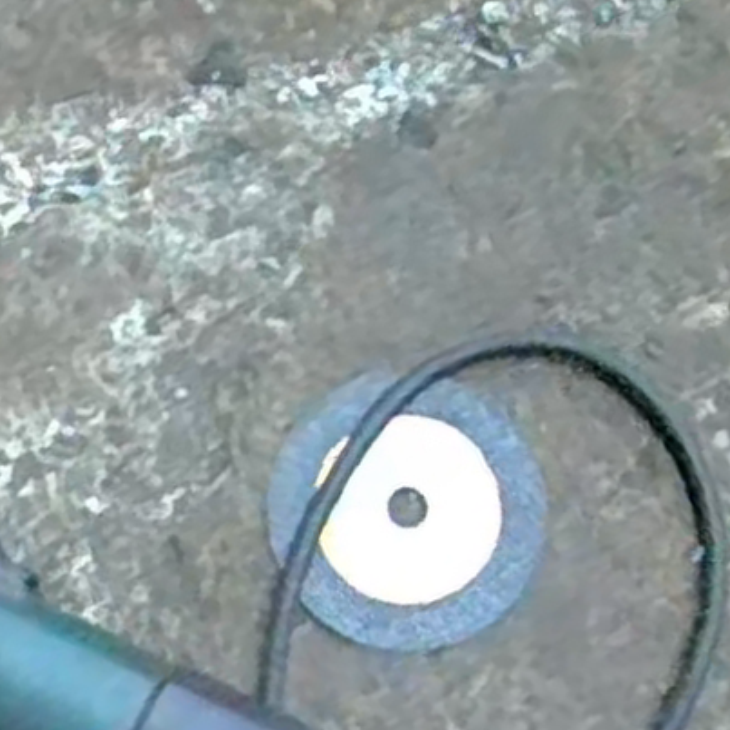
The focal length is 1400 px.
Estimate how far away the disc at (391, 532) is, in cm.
52.5
